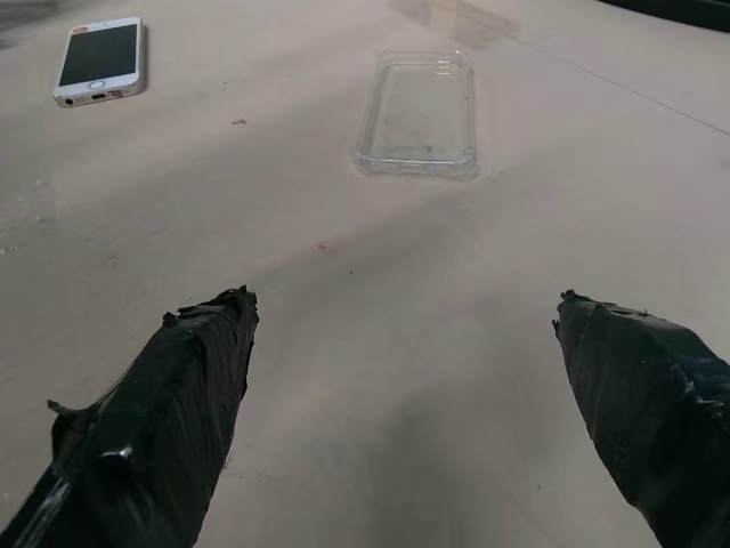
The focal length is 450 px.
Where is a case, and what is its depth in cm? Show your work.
Location: (416, 111)
Opposite edges: (364, 115), (473, 115)
Size in the image = 473 - 364 = 109 px
Physical size ≈ 6.1 cm
Depth = focal length × physical size / size in the image = 450 × 6.1 / 109 = 25.2 cm
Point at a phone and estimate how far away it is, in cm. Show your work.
Location: (99, 59)
Opposite edges: (61, 68), (145, 55)
Size in the image = √((145 - 61)² + (68 - 55)²) = 85 px
Physical size ≈ 5.9 cm
Depth = focal length × physical size / size in the image = 450 × 5.9 / 85 = 31.2 cm
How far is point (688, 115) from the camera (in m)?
0.24
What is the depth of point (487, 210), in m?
0.20
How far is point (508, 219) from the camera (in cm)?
19.6
